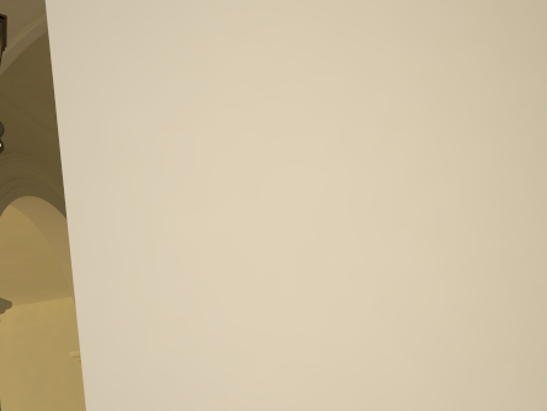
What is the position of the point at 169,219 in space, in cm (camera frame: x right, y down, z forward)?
(-9, 1, 100)

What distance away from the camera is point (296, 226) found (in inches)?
38.1

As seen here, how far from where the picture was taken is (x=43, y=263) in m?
18.3

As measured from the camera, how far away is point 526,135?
3.06 ft

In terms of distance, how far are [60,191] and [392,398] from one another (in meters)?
11.7

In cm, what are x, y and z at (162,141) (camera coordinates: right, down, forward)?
(-10, -5, 102)

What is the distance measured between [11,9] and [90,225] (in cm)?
704

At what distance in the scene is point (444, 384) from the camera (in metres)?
0.89

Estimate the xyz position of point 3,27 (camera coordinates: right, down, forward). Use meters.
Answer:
(-1.06, -0.67, 4.72)

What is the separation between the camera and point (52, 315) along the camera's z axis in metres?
20.5

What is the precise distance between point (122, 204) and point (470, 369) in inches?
13.8

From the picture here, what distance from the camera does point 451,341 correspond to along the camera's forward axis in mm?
902

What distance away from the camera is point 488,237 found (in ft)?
3.01

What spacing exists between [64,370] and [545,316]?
1994cm

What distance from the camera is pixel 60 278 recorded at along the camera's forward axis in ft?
63.0

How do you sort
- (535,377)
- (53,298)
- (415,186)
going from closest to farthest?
(535,377), (415,186), (53,298)

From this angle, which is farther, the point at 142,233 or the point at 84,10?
the point at 84,10

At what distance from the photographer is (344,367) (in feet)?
3.02

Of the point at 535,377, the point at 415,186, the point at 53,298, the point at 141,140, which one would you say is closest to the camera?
the point at 535,377

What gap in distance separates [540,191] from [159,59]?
0.36 m

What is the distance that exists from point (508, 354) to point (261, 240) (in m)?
0.24

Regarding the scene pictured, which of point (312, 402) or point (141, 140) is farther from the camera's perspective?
point (141, 140)

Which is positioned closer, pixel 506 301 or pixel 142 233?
pixel 506 301
